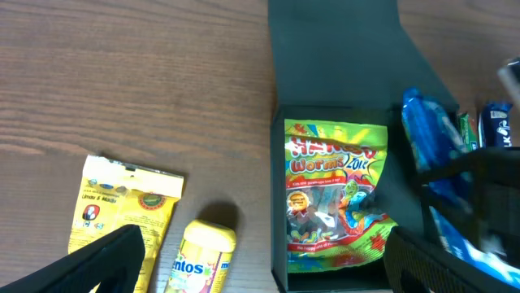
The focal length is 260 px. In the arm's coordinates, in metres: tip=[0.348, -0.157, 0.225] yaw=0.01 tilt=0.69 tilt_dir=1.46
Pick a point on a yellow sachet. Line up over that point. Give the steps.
Yellow sachet: at (126, 212)
Spot straight below the gripper: (242, 217)
Error right in the image ≈ -0.126 m
Error up in the image ≈ 0.005 m
Image right, in the arm's axes = (cos(yaw), sin(yaw)) = (cos(0.01), sin(0.01)) = (1.000, 0.010)
Image up, in the arm's axes = (-sin(yaw), cos(yaw)) = (-0.010, 1.000)
Move = error right × image right + error up × image up = -0.126 × (1.000, 0.010) + 0.005 × (-0.010, 1.000) = (-0.126, 0.004) m
New position = tip + move = (0.348, -0.157) + (-0.126, 0.004) = (0.222, -0.153) m
Length of the move = √((-0.126)² + 0.004²) = 0.126 m
Lined up before moving (within 0.02 m)? 0.126 ≥ 0.02, so no
